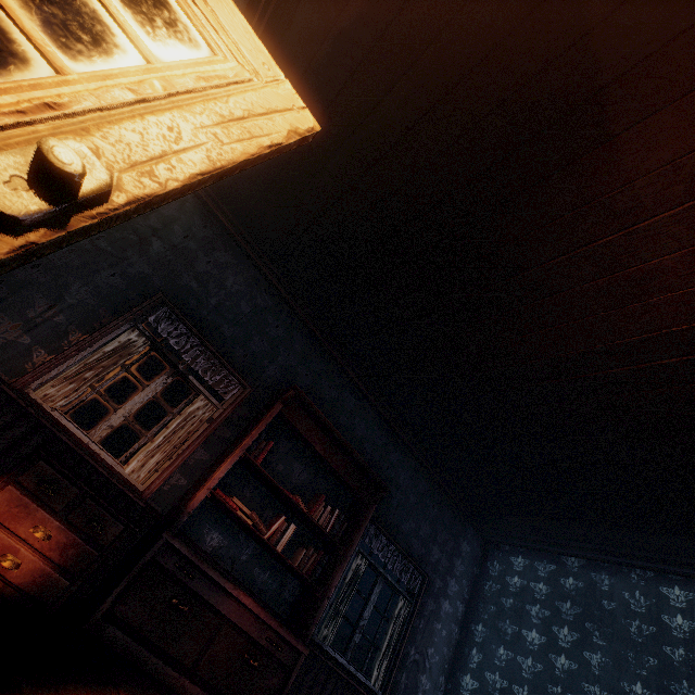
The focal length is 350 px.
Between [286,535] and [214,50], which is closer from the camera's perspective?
[214,50]

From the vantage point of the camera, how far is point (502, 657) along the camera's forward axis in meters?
4.96

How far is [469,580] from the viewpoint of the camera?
6.00 metres

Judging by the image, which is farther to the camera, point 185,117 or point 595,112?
point 595,112

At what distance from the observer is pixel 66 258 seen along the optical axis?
3574mm

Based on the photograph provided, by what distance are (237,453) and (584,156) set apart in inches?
158

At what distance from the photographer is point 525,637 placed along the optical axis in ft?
16.3

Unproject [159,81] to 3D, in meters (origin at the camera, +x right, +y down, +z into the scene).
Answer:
(-0.62, -0.87, 1.14)

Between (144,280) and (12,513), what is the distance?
249 cm

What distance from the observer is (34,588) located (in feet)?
7.70

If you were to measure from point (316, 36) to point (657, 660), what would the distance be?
7416mm

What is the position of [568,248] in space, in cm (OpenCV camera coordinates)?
(189, -85, 297)

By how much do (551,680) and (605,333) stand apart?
455 cm

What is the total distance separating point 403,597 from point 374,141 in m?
5.83

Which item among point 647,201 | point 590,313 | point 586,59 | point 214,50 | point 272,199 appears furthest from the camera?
point 272,199

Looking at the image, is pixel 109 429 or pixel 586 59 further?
pixel 109 429

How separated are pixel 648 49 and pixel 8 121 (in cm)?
318

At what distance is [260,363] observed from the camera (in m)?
4.61

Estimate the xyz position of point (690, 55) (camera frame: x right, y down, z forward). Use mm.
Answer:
(2005, -1706, 2033)

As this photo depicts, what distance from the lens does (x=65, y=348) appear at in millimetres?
3381

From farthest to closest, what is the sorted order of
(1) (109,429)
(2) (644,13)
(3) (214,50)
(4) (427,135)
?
(1) (109,429) > (4) (427,135) > (2) (644,13) > (3) (214,50)

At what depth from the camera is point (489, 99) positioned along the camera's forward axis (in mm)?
2623

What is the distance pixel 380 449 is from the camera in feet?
18.1
